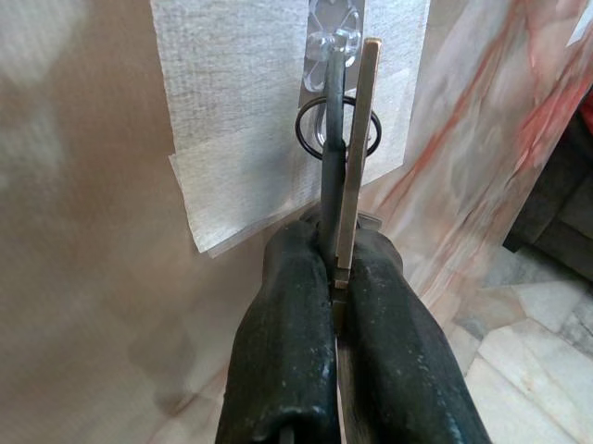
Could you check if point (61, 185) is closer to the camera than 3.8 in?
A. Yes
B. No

A.

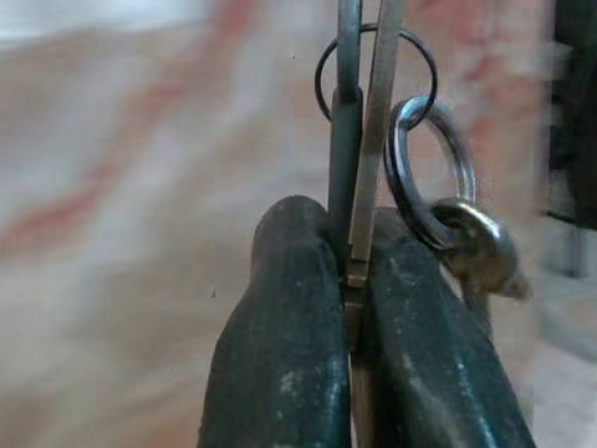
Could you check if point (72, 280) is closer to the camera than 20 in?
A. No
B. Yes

B.

